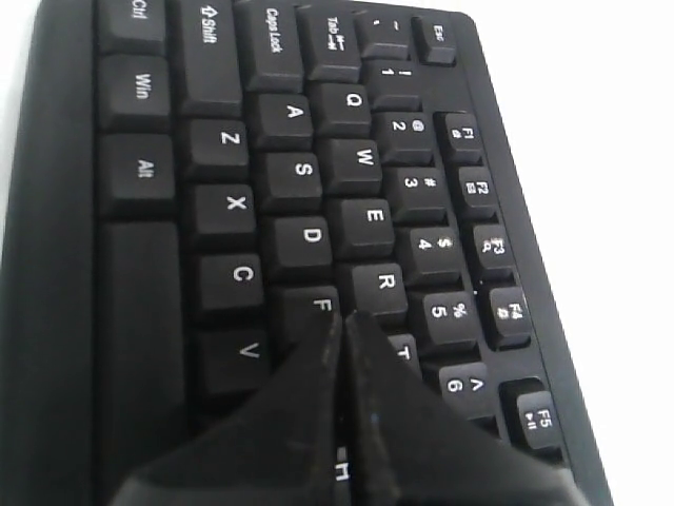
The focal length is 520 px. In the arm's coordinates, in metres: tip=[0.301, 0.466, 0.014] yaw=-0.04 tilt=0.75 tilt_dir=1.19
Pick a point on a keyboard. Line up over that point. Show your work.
Keyboard: at (246, 168)
Where the gripper would land: (337, 378)
Offset right in the picture: about -0.025 m
Offset up in the picture: about 0.052 m
Picture right, in the arm's axes = (cos(yaw), sin(yaw)) = (cos(-0.04), sin(-0.04)) = (0.999, -0.040)
Picture up, in the arm's axes = (-sin(yaw), cos(yaw)) = (0.040, 0.999)
Move = offset right * picture right + offset up * picture up = -0.025 * (0.999, -0.040) + 0.052 * (0.040, 0.999) = (-0.023, 0.053) m
Target = tip + move = (0.301, 0.466) + (-0.023, 0.053) = (0.278, 0.519) m
Length of the move = sqrt((-0.023)^2 + 0.053^2) = 0.058 m
Lined up before the move (within 0.02 m)? 0.058 >= 0.02, so no
